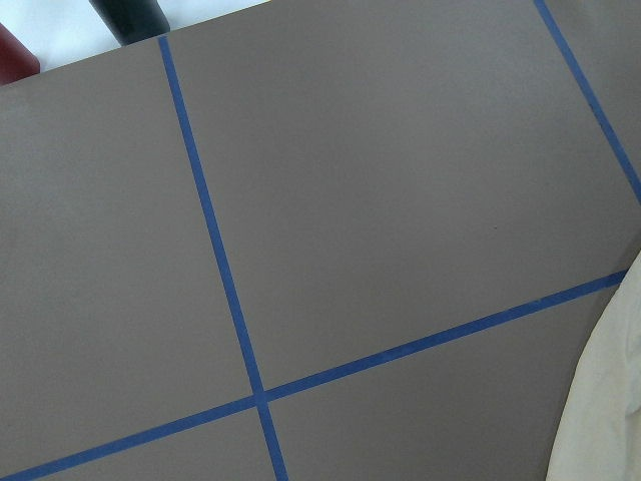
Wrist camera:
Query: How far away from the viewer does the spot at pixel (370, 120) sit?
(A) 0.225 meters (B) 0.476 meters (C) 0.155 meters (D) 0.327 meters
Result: (B) 0.476 meters
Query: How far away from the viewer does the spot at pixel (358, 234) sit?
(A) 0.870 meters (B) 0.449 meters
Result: (B) 0.449 meters
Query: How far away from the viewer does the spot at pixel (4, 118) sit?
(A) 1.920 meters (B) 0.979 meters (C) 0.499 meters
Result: (C) 0.499 meters
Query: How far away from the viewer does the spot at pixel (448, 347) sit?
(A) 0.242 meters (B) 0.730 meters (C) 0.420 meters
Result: (C) 0.420 meters
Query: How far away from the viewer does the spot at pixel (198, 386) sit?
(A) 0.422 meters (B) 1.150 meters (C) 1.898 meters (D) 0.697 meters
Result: (A) 0.422 meters
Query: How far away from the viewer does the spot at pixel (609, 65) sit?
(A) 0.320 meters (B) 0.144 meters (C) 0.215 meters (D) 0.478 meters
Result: (D) 0.478 meters
